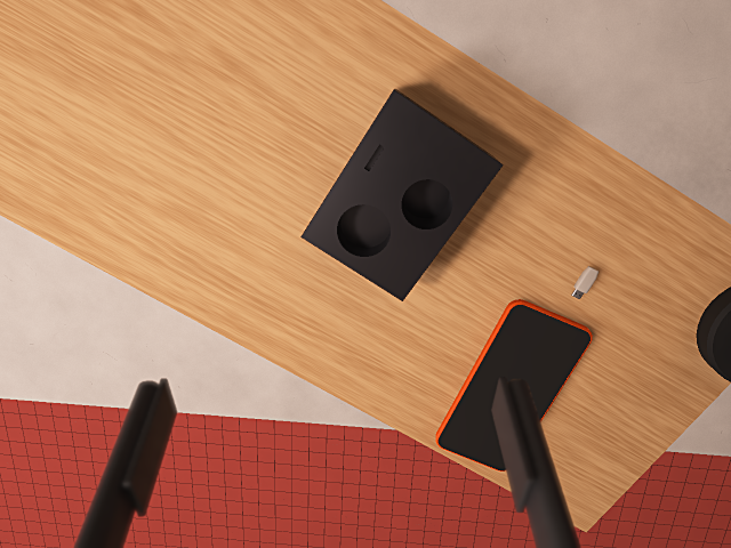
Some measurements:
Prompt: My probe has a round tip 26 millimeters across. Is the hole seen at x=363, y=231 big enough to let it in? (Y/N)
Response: Y.

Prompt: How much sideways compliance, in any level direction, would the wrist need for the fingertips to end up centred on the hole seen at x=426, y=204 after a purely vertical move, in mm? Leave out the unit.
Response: 36

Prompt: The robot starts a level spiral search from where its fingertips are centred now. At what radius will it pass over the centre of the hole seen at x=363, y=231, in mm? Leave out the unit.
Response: 42

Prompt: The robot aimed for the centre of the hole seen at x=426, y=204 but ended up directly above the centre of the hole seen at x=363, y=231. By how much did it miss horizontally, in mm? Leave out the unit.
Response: 49

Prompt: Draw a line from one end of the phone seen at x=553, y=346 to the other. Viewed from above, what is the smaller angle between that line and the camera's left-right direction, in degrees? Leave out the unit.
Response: 67

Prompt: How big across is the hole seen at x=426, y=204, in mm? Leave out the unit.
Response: 36

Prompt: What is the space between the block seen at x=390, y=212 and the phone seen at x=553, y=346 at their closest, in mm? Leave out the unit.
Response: 85

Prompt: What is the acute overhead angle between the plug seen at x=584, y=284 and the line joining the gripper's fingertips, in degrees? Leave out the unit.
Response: 66

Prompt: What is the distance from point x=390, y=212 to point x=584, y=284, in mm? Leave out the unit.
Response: 176

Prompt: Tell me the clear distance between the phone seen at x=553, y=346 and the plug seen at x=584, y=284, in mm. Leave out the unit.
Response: 20

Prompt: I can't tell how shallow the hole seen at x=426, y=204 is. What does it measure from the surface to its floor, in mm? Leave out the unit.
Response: 35

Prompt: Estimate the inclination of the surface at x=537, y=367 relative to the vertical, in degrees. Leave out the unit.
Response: 90

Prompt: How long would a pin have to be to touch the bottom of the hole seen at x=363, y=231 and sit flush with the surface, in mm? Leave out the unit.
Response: 24

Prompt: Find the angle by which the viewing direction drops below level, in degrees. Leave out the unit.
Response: 70

